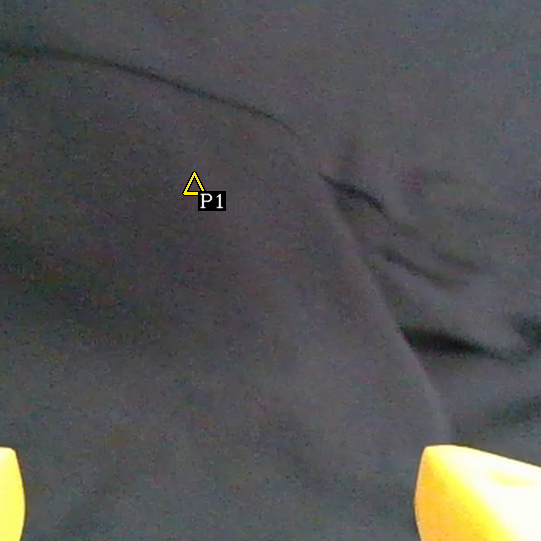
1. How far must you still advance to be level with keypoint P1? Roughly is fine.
3 inches
